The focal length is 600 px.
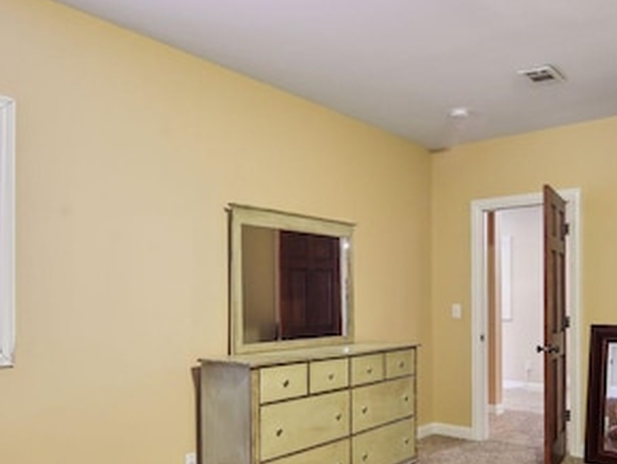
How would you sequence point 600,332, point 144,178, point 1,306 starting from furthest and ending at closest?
point 600,332, point 144,178, point 1,306

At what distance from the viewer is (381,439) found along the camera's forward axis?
3686mm

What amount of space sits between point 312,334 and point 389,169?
1.56 metres

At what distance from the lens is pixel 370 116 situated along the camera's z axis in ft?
14.5

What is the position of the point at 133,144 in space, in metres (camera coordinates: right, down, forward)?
(-0.84, -0.41, 3.12)

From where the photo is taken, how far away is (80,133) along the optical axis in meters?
2.93

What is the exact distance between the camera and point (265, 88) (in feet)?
12.5

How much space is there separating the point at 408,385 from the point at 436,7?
2387 millimetres

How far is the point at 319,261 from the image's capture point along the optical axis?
4.05 m

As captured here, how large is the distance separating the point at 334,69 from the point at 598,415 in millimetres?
3020

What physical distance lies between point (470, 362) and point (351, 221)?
162 cm

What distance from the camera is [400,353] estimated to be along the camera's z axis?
3938 mm

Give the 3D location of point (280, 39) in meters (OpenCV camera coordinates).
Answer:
(-0.12, -0.95, 3.16)

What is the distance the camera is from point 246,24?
3.01 meters

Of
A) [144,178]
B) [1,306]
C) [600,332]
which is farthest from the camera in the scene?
[600,332]

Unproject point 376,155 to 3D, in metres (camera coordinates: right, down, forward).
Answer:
(0.55, -0.58, 4.66)

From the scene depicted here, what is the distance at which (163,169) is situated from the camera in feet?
10.6

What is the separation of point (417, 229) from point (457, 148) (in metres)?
0.78

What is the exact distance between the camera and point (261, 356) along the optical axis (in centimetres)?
333

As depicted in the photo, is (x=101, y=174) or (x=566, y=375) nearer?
(x=101, y=174)

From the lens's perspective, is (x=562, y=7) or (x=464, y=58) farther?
(x=464, y=58)

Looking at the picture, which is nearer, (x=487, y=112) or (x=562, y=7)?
(x=562, y=7)

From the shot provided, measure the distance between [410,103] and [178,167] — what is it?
1.66 m
